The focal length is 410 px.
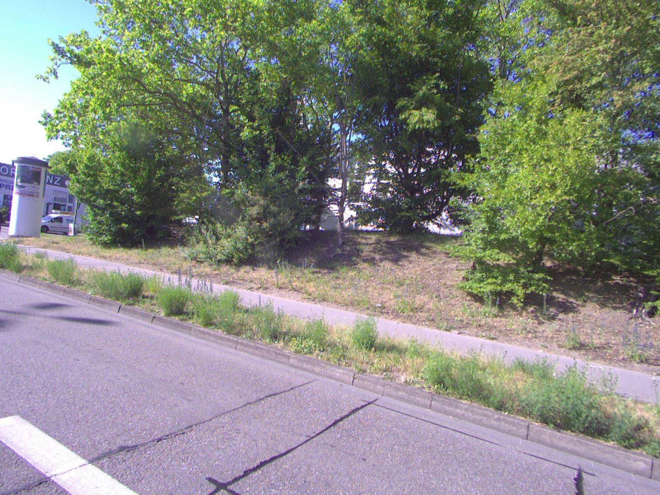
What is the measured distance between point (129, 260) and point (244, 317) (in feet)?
31.3

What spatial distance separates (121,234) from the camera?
1697 cm

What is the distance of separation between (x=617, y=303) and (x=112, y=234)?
1722 centimetres

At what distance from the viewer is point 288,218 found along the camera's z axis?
1342 centimetres

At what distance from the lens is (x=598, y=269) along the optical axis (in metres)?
10.1

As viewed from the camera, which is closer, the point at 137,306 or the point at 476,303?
the point at 137,306

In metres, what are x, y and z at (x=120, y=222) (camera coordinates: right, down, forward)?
(-9.96, -1.15, 19.02)

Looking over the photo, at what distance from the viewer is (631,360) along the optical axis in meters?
7.46

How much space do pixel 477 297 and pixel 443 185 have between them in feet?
15.9

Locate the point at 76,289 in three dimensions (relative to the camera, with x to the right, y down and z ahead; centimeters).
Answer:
(-560, 88, 873)

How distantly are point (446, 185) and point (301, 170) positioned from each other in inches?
214

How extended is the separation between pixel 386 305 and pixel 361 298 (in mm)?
661

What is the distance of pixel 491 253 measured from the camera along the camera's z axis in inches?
392

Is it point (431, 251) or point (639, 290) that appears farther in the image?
point (431, 251)

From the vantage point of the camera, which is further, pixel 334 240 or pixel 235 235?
pixel 334 240

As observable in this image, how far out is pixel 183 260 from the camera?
14.8 meters

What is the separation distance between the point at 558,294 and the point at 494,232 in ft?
6.88

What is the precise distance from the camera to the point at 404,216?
48.4 ft

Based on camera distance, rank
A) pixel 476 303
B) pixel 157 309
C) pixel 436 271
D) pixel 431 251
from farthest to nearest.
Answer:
pixel 431 251 > pixel 436 271 > pixel 476 303 > pixel 157 309

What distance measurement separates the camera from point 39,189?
20706mm

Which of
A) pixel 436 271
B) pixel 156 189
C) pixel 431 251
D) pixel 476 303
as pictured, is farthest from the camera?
pixel 156 189

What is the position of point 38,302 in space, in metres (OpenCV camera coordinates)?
(-5.60, 1.03, 7.59)

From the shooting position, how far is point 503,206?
417 inches
